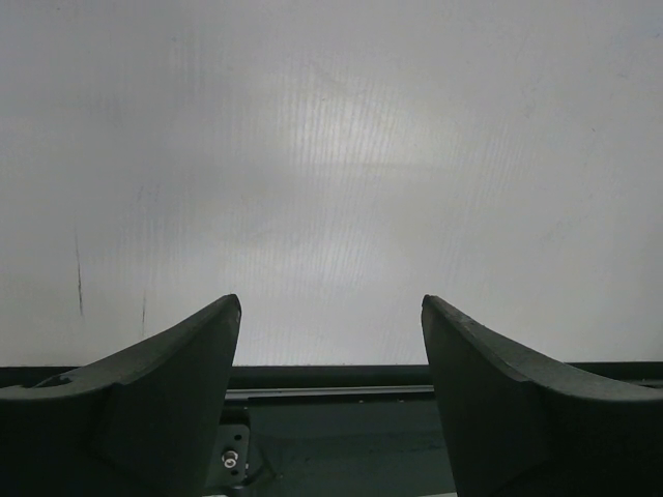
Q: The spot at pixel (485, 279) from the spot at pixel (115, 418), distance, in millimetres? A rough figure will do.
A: roughly 332 millimeters
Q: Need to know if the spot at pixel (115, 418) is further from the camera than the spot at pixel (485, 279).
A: No
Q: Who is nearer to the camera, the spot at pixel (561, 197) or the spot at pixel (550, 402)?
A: It's the spot at pixel (550, 402).
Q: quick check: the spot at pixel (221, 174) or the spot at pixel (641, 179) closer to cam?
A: The spot at pixel (221, 174).
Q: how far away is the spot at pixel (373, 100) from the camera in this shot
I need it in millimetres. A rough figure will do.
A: About 275 millimeters from the camera.
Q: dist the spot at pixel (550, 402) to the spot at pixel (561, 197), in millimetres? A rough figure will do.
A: It's about 329 millimeters.
